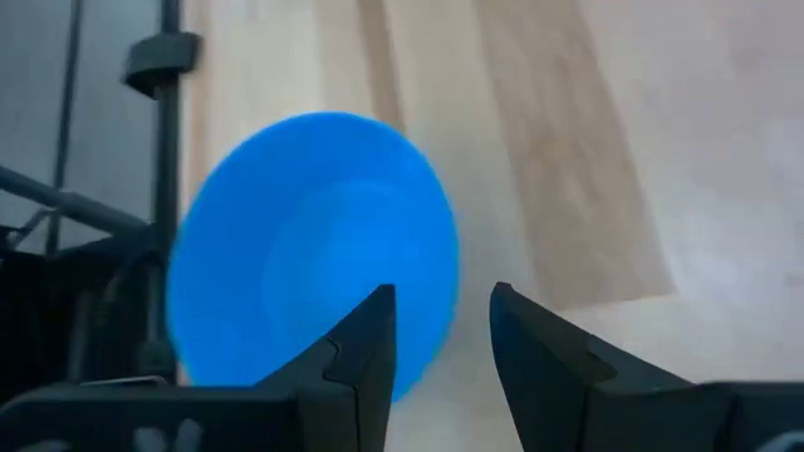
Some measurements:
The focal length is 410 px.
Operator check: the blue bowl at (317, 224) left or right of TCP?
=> left
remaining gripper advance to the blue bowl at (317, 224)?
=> 8.2cm
